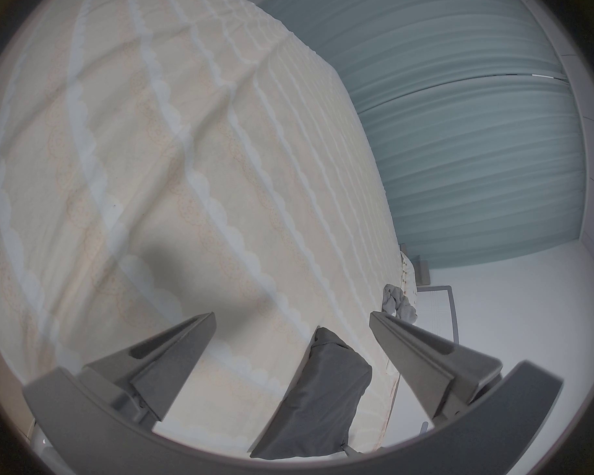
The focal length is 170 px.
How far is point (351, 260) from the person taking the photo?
356 millimetres

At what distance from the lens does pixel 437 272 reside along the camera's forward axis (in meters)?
1.46

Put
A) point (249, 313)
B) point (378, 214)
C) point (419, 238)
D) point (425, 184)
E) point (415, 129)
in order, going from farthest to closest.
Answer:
1. point (419, 238)
2. point (425, 184)
3. point (415, 129)
4. point (378, 214)
5. point (249, 313)

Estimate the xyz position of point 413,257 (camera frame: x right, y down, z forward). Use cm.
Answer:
(124.2, 21.4, 158.7)

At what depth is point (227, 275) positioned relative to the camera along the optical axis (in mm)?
135

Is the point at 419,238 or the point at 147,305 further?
the point at 419,238

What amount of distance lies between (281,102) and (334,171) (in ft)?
0.59

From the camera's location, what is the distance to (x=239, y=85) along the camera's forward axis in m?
0.16

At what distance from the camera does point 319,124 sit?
13.25 inches

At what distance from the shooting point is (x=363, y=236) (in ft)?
1.50

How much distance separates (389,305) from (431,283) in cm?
131.4

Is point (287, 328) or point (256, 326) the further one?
point (287, 328)

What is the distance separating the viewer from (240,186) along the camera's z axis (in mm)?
157

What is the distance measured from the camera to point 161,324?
8.6cm

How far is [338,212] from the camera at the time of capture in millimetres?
331

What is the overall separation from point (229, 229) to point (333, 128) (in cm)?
43.0

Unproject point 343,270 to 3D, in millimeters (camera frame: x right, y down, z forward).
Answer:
(90, 63, 316)

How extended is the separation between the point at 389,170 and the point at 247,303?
1530 millimetres

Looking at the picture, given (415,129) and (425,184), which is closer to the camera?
(415,129)

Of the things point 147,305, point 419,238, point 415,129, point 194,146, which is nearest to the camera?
point 147,305

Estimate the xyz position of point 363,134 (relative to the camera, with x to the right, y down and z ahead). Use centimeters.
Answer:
(42.1, -63.9, 91.2)

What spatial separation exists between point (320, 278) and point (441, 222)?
64.78 inches

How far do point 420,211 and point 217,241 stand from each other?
5.521ft
